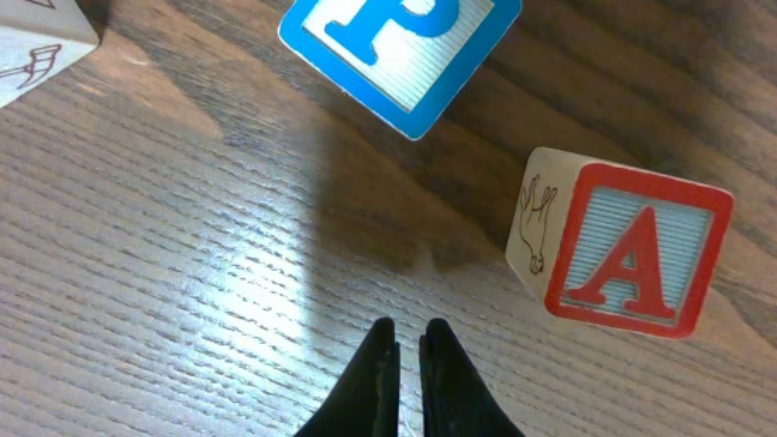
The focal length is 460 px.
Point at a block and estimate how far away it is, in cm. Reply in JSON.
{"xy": [618, 231], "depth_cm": 8.0}
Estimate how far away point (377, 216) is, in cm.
11.0
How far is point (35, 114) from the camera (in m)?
0.10
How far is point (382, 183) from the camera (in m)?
0.11
